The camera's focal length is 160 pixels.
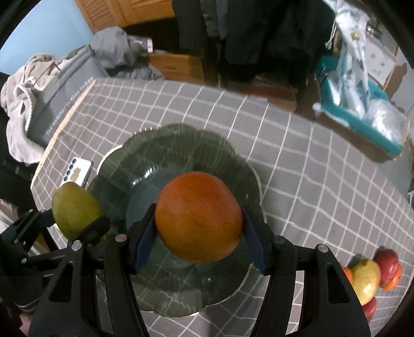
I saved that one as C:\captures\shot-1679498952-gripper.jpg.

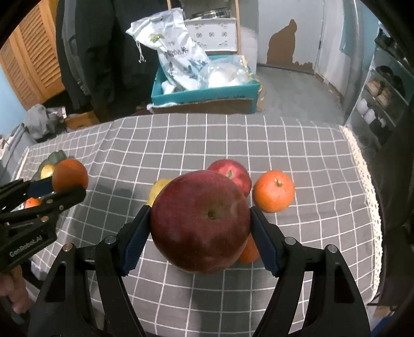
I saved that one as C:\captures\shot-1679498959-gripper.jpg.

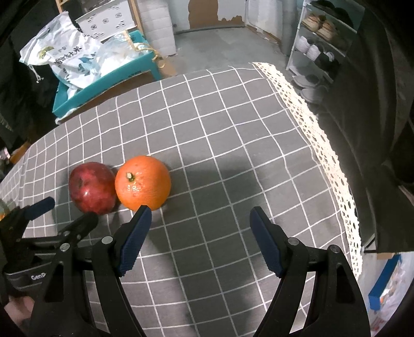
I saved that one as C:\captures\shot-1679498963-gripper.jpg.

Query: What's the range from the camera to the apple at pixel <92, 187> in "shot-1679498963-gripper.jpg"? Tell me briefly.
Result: 14.5 centimeters, roughly.
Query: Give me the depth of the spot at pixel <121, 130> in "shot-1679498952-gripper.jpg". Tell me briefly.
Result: Somewhere near 29.4 centimeters.
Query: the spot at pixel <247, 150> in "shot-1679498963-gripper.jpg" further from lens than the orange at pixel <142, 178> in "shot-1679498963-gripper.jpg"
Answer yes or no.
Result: yes
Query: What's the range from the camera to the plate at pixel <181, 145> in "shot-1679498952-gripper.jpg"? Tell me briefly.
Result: About 22.1 centimeters from the camera.
